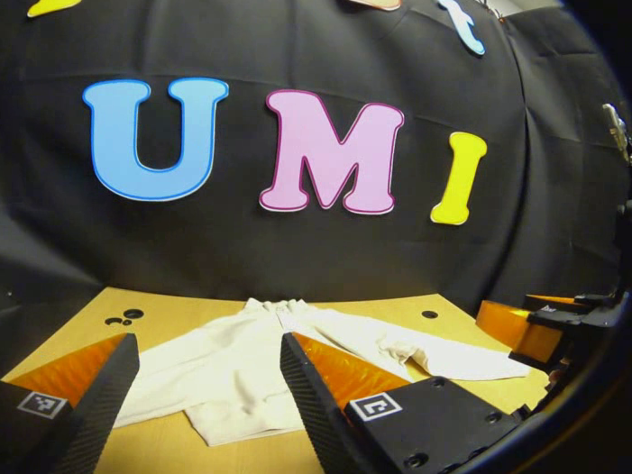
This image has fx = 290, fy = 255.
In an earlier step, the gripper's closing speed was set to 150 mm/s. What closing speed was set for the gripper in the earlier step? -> 150 mm/s
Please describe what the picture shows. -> A white long-sleeved garment lies on a light wooden surface in front of a black backdrop with colourful letters, with black and orange gripper fingers in the foreground.
Estimate the camera's range to point (200,353). -> 0.537 metres
From the camera, how far is the garment at (222,375)? -> 0.480 metres
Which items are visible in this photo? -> White garment, wooden table, colourful letters, black backdrop, gripper parts
Which one is more in the foreground, point (64,304) or point (13,259)? -> point (13,259)
Given 0.48 metres, is point (407,323) nearer the camera than that? True or false? -> false
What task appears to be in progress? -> A robot or hand-held gripper appears to be handling a garment, possibly to fold it.
